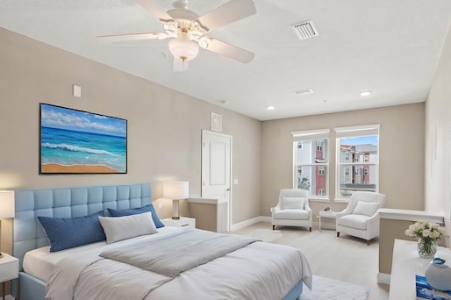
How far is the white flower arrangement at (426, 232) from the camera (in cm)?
228.5
